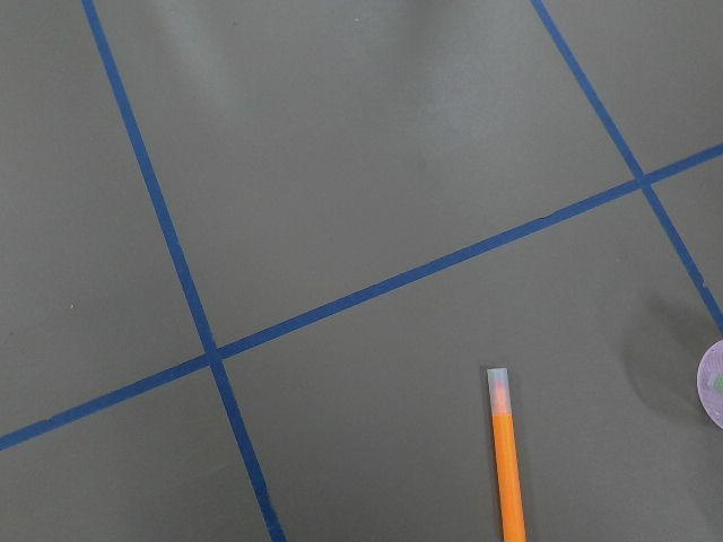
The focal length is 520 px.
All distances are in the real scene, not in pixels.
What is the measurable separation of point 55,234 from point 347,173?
9.95 inches

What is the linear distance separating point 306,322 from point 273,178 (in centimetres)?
13.0

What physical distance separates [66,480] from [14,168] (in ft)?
0.875

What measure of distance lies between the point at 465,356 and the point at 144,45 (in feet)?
1.322

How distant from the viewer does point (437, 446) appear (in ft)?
1.355

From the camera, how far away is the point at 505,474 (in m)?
0.401

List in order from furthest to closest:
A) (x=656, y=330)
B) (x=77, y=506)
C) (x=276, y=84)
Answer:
1. (x=276, y=84)
2. (x=656, y=330)
3. (x=77, y=506)

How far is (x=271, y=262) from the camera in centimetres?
44.2

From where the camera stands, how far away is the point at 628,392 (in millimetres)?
426

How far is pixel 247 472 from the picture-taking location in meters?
0.405

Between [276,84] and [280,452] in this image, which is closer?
[280,452]

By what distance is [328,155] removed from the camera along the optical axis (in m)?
0.465

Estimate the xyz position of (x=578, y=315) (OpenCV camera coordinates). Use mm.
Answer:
(182, 35, 439)

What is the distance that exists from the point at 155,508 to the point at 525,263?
0.355 meters

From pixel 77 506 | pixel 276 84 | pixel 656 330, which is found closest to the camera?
pixel 77 506

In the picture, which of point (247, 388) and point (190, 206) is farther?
point (190, 206)

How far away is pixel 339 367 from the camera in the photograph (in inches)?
16.73

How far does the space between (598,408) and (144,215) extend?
1.344 ft

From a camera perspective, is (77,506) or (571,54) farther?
(571,54)

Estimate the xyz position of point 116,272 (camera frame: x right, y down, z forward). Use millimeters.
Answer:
(-204, 0, 437)

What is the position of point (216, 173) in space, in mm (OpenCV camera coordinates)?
(-127, -87, 458)

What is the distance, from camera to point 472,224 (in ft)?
1.491

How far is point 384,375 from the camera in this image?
424 millimetres
